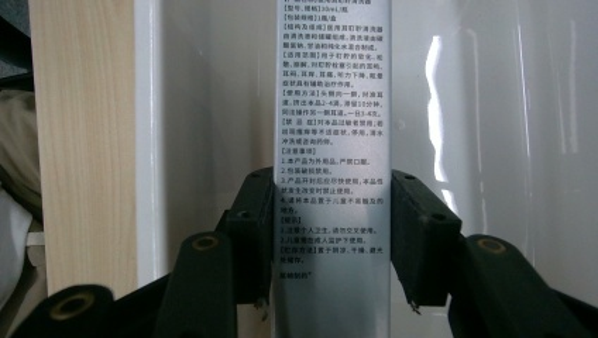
need distance the spot at pixel 21,85 to the spot at pixel 545,224
Give it in millimeters. Answer in JSON.
Answer:
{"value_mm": 563}
Could you estimate how far the spot at pixel 21,85 is from the camera (millimeters)? Answer in JSON.
Answer:
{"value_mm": 389}
Compute the depth of the spot at pixel 387,26 in camera coordinates. Give it in millimeters. Answer in JSON.
Answer:
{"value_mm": 96}
Depth reading at the spot at pixel 545,224 (millimeters)? Answer in JSON.
Answer:
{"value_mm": 188}
What depth would a depth sensor at the camera report for the spot at pixel 48,211 (millimeters)? Answer in JSON.
Answer:
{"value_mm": 215}
What is the Euclidean distance between the spot at pixel 289,318 and the spot at pixel 423,190 (millimeters)? Answer in JSON.
Answer:
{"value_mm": 53}
Need depth of the spot at pixel 289,318 from the camera. Give it in millimeters. Answer in JSON.
Answer:
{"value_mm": 88}
How much more depth does the spot at pixel 415,107 have than the spot at pixel 423,190 (millimeters)? Answer in JSON.
Answer:
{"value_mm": 110}
